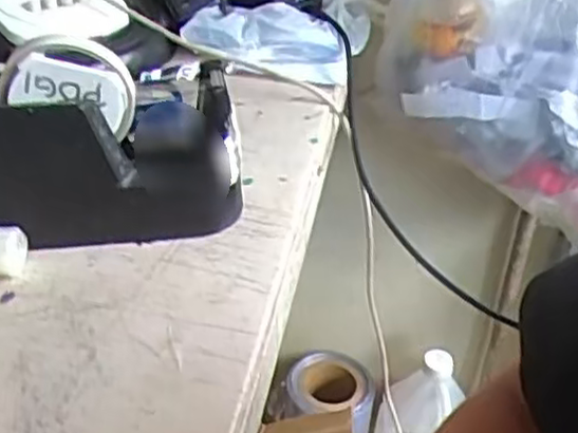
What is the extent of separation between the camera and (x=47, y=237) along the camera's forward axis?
508 millimetres

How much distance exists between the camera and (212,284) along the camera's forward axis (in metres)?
0.489

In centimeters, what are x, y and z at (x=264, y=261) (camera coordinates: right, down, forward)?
(-1.6, 2.9, 51.1)

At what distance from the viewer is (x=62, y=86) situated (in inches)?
18.51

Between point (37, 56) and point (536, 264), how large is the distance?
745mm

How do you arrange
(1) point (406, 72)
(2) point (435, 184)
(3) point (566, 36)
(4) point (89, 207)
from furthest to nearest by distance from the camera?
1. (2) point (435, 184)
2. (1) point (406, 72)
3. (3) point (566, 36)
4. (4) point (89, 207)

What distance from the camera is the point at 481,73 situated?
0.757 meters

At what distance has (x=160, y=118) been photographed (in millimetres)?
654

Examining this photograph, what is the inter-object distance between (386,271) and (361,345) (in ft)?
0.658

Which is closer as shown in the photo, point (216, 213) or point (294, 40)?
point (216, 213)

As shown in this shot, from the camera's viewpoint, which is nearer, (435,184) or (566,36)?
(566,36)

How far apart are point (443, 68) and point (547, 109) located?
10.5 cm

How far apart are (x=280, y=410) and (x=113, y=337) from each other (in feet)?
2.385

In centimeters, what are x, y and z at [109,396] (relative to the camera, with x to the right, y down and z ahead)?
(-9.5, 9.5, 41.0)

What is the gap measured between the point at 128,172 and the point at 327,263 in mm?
643

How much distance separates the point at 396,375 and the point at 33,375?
869 mm

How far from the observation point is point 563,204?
2.589 ft

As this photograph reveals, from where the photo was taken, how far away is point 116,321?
0.457 metres

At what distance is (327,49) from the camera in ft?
2.458

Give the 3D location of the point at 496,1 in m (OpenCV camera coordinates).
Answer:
(0.192, -0.199, 0.731)

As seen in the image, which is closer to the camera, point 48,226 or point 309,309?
point 48,226

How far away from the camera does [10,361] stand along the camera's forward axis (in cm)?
42.7

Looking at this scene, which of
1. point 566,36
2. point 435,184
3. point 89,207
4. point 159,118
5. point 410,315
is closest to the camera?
point 89,207
